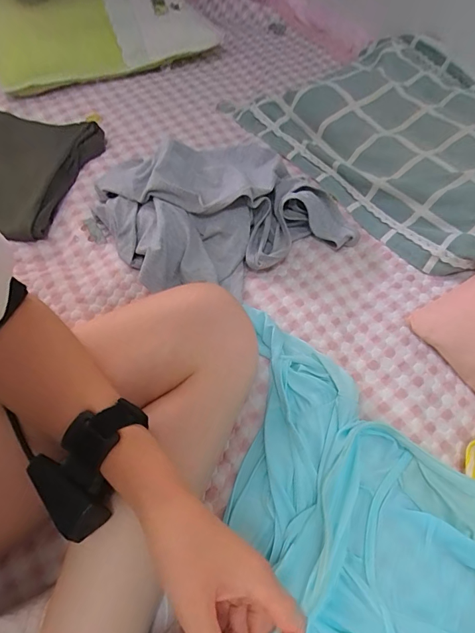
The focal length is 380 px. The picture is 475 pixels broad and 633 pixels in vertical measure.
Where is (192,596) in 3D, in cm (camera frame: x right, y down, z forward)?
(-2.8, 17.1, 21.7)

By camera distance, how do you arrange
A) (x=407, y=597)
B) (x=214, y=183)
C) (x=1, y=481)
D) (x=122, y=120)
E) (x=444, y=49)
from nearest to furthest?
(x=407, y=597) → (x=1, y=481) → (x=214, y=183) → (x=444, y=49) → (x=122, y=120)

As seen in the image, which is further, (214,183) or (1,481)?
(214,183)

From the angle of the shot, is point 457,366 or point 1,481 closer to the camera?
point 1,481

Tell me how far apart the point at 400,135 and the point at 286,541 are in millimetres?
586

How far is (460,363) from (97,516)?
0.39 meters

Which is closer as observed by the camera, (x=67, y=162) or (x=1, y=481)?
(x=1, y=481)

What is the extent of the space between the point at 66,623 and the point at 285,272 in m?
0.43

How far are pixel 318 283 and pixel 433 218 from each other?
186mm

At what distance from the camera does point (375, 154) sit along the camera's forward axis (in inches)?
23.93

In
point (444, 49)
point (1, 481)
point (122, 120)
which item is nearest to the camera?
point (1, 481)

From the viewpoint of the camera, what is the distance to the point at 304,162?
64.8 cm

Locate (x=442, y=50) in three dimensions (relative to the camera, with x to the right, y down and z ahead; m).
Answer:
(0.327, -0.414, 0.643)

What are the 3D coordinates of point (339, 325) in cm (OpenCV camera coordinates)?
(13.1, 1.3, 48.0)

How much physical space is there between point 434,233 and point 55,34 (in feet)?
2.60

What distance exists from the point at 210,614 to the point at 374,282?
16.98 inches

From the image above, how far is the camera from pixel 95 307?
1.632ft

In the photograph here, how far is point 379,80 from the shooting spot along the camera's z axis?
0.66m

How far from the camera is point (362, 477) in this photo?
0.37 metres

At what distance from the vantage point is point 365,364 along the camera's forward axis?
0.45 m

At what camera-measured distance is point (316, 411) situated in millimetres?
394

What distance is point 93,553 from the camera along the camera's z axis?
0.29 metres

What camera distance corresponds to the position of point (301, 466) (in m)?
0.37
